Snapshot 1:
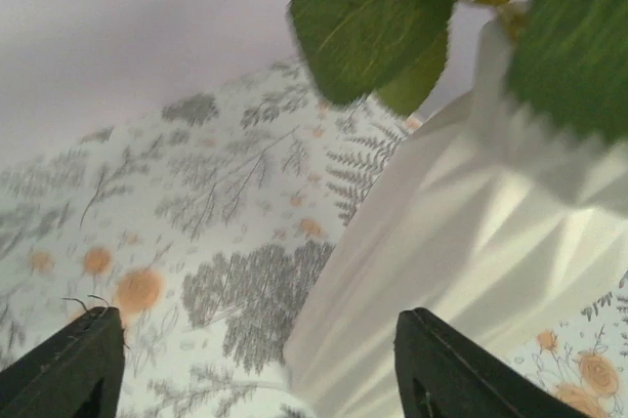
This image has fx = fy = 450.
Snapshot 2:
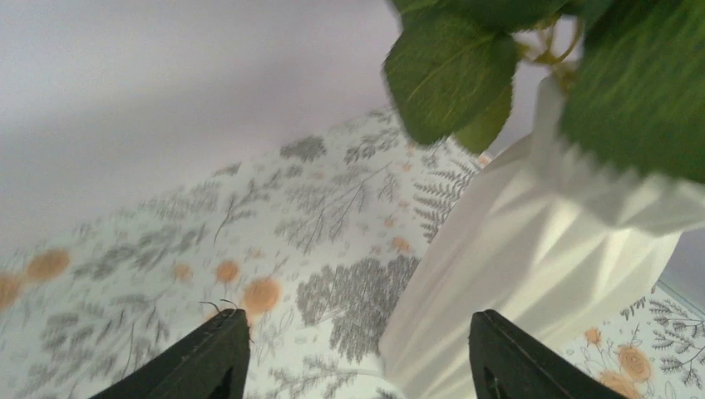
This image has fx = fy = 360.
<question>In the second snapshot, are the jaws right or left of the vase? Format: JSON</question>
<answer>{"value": "left"}</answer>
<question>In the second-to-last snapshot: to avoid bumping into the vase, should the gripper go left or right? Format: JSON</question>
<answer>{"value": "left"}</answer>
